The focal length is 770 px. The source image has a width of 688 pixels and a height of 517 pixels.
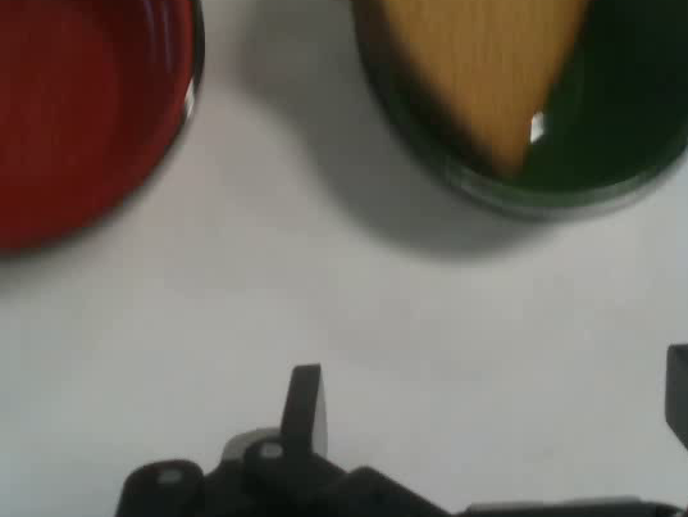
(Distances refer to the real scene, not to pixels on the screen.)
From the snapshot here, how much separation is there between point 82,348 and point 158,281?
0.041 metres

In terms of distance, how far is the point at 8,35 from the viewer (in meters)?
0.326

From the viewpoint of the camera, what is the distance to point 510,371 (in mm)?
357

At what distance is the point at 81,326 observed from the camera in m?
0.327

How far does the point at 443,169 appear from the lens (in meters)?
0.307

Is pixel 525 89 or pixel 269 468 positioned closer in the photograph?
pixel 269 468

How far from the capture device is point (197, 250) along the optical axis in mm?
337

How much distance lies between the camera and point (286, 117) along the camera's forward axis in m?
0.347

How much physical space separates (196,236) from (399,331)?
0.099 metres

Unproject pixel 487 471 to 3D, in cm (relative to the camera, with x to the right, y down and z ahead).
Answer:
(6.5, 9.6, 35.2)

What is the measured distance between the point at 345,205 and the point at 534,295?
98 mm

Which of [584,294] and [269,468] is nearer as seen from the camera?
[269,468]

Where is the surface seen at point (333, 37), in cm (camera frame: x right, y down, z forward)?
(-0.5, -10.1, 35.4)

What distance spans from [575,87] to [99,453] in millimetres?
268

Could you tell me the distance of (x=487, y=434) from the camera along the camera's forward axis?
35.3 cm

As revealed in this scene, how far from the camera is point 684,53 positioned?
32.5cm

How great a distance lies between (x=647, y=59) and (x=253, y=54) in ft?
0.570

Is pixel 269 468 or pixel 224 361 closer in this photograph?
pixel 269 468

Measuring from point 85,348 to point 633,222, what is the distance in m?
0.257

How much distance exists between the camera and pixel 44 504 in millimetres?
319

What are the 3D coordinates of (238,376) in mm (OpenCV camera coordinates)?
(-45, 51, 336)
